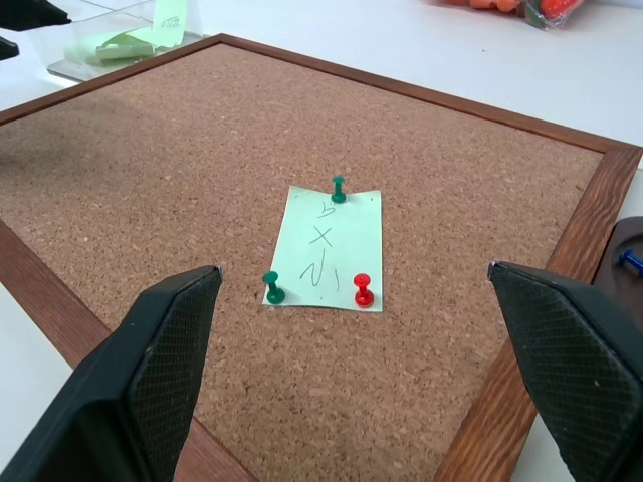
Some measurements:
Along the viewing direction, how far away is the red pin at (363, 290)?
A) 0.09 meters B) 0.28 meters C) 0.16 meters
Answer:
C)
Along the viewing direction, how far away is the green note at (327, 247)?
A) 0.05 meters B) 0.38 meters C) 0.09 meters D) 0.19 meters
Answer:
D)
Along the viewing direction, how far away is the surface at (559, 192)?
A) 0.36 meters B) 0.12 meters C) 0.62 meters D) 0.21 meters
Answer:
D)
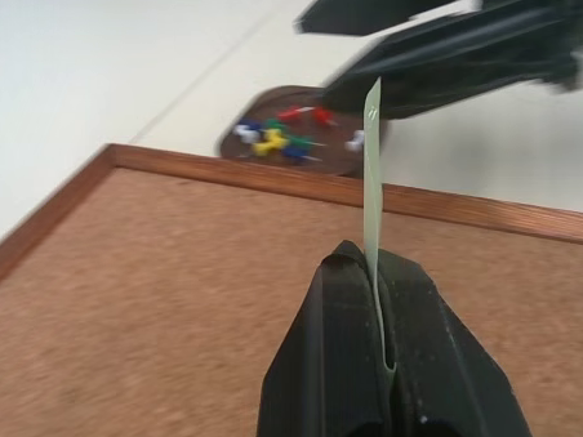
Along the viewing direction, how far away is the surface at (467, 30)?
A) 0.15 meters B) 0.27 meters C) 0.08 meters
Answer:
A)
Along the viewing direction, how far away is the surface at (254, 289)?
A) 0.36 meters B) 0.64 meters C) 0.20 meters
Answer:
C)
Along the viewing direction, how far away is the surface at (495, 255)?
A) 0.13 meters B) 0.09 meters C) 0.20 meters
Answer:
C)
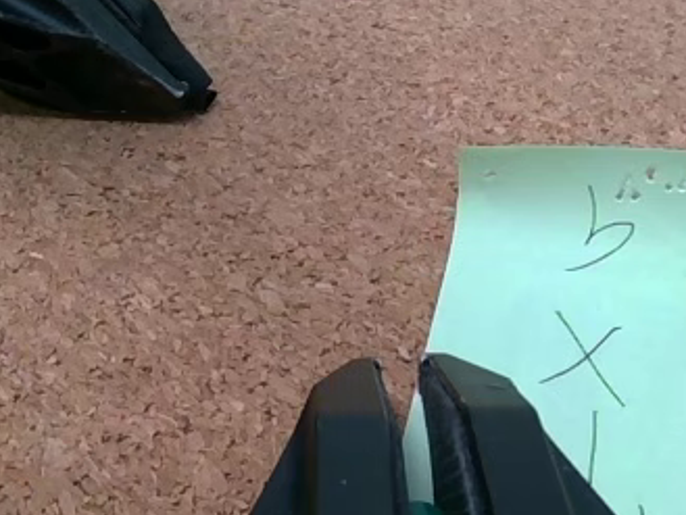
Along the viewing direction, how far away is the surface at (134, 472)?
A) 0.14 meters B) 0.20 meters C) 0.10 meters D) 0.07 meters
Answer:
C)
Along the viewing direction, how far away is the surface at (99, 111)?
A) 0.21 meters B) 0.11 meters C) 0.15 meters D) 0.08 meters
Answer:
C)
Along the viewing direction, how far away is the surface at (591, 349)?
A) 0.17 meters B) 0.25 meters C) 0.11 meters
Answer:
C)
